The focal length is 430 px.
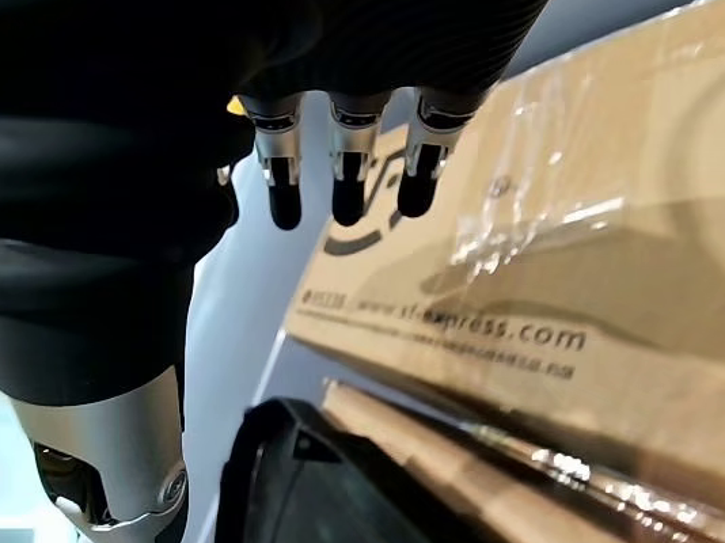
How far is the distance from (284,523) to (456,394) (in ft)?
0.56

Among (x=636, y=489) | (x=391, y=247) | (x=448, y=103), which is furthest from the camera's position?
(x=391, y=247)

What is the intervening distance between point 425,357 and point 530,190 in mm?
75

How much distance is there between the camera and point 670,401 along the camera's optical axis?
0.353ft

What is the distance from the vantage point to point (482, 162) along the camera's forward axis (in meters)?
0.20

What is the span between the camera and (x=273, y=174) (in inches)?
5.95

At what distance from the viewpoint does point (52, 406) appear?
6.0 centimetres

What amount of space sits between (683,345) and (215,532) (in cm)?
32.1

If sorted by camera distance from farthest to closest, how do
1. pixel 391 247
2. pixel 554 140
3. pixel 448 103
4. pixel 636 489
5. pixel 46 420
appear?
pixel 391 247 → pixel 554 140 → pixel 636 489 → pixel 448 103 → pixel 46 420

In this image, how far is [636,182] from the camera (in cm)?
14.1

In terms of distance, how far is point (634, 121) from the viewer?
0.497ft

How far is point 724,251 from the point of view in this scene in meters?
0.11

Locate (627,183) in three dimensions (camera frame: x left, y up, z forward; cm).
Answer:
(-8.2, 2.7, 14.3)

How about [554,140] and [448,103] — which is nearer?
[448,103]

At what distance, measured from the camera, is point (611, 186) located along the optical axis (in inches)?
5.78

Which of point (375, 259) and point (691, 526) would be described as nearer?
point (691, 526)

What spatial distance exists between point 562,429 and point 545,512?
0.05 metres

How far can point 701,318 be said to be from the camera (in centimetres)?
11.1

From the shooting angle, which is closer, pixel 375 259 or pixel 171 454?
pixel 171 454

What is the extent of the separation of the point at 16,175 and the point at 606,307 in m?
0.14

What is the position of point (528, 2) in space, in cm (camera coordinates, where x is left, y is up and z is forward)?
(-2.6, 4.3, 7.4)

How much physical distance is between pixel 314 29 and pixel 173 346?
0.171 ft

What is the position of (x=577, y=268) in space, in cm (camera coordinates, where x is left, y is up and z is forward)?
(-6.7, 0.1, 14.2)
